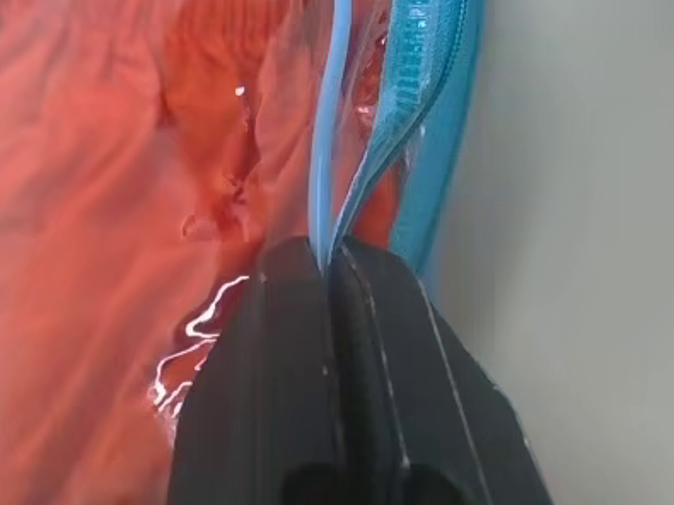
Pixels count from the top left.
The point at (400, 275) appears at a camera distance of 7.9 cm.
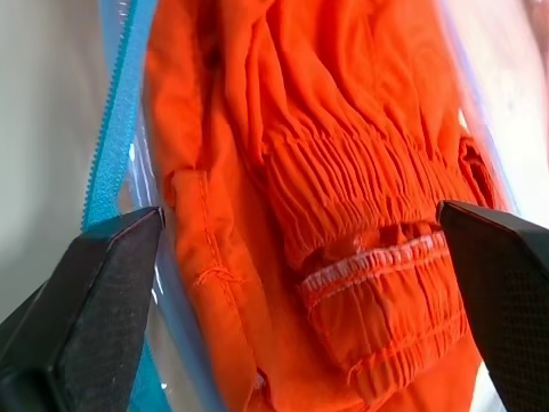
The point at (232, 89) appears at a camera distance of 11.6 cm.
